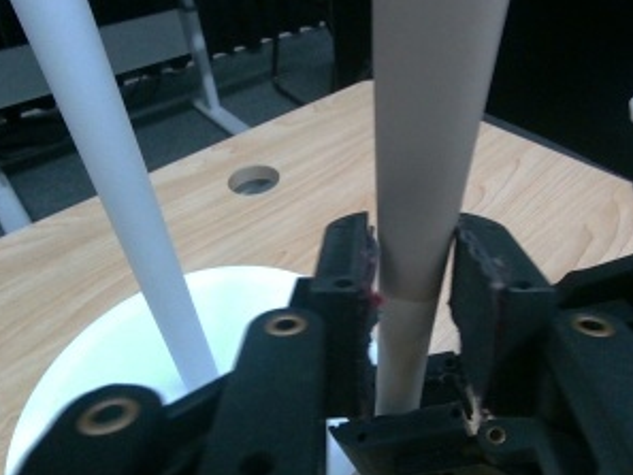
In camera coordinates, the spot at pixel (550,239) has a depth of 36.3 centimeters.
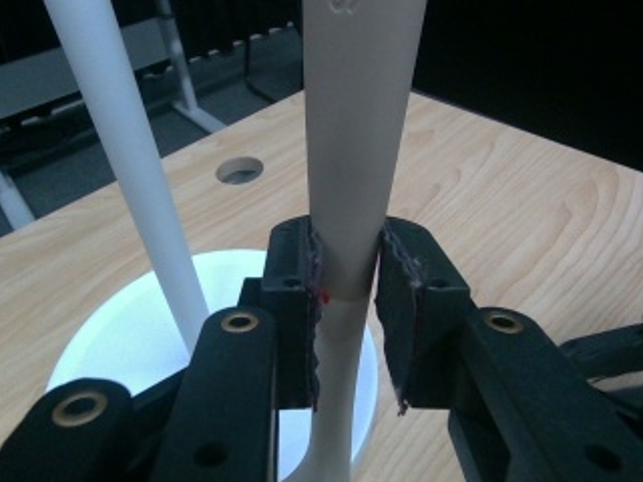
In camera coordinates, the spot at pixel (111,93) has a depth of 15.2 centimeters.
